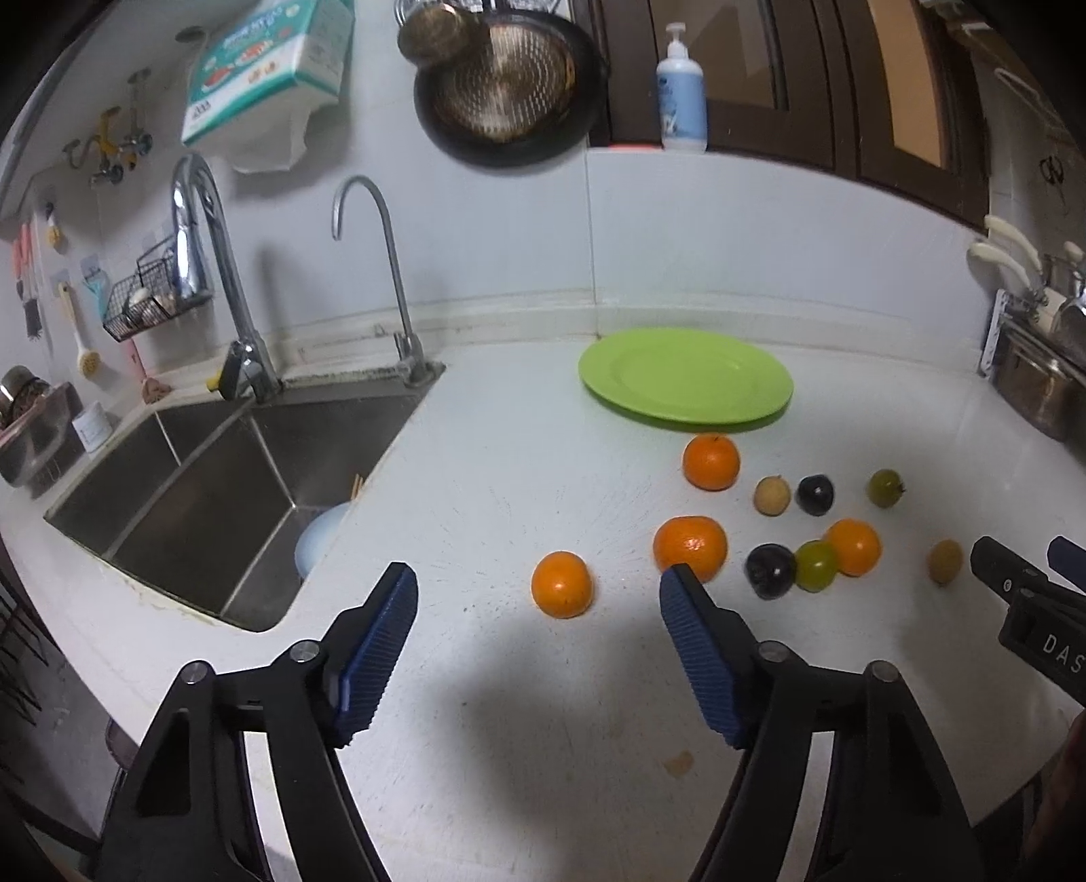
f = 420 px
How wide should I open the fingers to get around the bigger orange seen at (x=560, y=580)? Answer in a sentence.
I'd put it at 29 mm.
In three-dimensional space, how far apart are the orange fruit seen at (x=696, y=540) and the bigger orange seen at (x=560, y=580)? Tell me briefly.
roughly 69 mm
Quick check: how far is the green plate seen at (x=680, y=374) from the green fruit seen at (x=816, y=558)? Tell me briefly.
approx 259 mm
